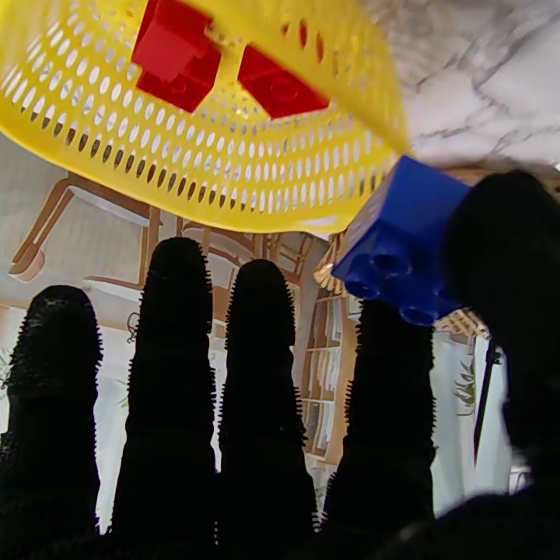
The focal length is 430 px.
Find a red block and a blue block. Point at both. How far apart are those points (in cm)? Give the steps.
Red block: pixel (284, 96), depth ~ 19.7 cm
Blue block: pixel (388, 267), depth ~ 8.8 cm
Offset in the image plane ~ 8.5 cm
Depth offset = 19.7 - 8.8 = 10.9 cm
Total distance = sqrt(offset in the image plane**2 + depth offset**2) = sqrt(8.5**2 + 10.9**2) = 13.8 cm
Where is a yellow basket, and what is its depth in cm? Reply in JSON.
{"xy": [246, 172], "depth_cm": 26.2}
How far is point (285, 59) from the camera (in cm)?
11.5
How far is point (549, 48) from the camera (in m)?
0.170
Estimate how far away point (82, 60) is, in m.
0.212
